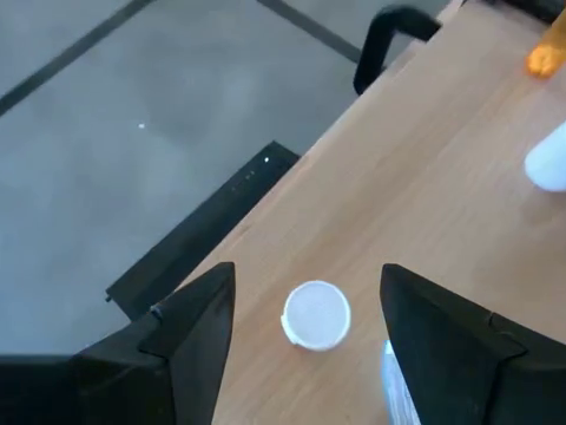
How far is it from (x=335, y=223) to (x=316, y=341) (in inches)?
3.65

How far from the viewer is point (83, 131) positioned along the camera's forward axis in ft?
4.459

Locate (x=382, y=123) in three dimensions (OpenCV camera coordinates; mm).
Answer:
(65, -58, 250)

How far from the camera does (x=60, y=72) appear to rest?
1.455 m

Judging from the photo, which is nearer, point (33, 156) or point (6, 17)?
point (33, 156)

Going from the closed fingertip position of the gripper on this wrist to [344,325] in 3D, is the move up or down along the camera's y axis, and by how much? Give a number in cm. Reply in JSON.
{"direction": "down", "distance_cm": 2.3}

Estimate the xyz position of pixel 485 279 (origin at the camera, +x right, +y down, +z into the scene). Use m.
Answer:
(0.114, 0.038, 0.214)

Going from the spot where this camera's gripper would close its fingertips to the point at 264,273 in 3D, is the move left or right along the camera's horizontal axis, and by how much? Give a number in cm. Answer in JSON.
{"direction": "left", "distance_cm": 2.0}

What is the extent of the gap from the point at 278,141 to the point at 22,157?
90.0 cm

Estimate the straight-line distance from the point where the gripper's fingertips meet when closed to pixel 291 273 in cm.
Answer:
10.6

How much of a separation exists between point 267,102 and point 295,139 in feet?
0.624

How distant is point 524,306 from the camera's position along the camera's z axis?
20.9cm

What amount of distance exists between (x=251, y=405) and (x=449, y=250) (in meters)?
0.138

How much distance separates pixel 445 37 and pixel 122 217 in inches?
45.81

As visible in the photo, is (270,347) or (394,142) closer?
(270,347)

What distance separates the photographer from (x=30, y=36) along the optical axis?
60.03 inches

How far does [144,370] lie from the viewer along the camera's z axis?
49 mm

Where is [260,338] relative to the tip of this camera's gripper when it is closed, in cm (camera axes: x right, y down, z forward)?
(-2.2, 4.7, 9.2)

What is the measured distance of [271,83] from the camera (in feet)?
4.699

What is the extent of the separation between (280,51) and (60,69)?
2.789ft

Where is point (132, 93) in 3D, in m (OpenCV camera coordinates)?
(-0.561, -0.441, 1.418)

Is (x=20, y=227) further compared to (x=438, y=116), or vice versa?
(x=20, y=227)

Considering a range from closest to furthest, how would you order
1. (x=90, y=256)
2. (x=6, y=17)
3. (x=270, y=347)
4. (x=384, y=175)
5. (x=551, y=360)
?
(x=551, y=360) → (x=270, y=347) → (x=384, y=175) → (x=90, y=256) → (x=6, y=17)

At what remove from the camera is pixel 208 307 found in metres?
0.076

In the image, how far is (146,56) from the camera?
148.3cm

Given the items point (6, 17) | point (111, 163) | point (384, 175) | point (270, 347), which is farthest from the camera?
point (6, 17)

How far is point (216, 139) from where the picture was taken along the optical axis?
52.85 inches
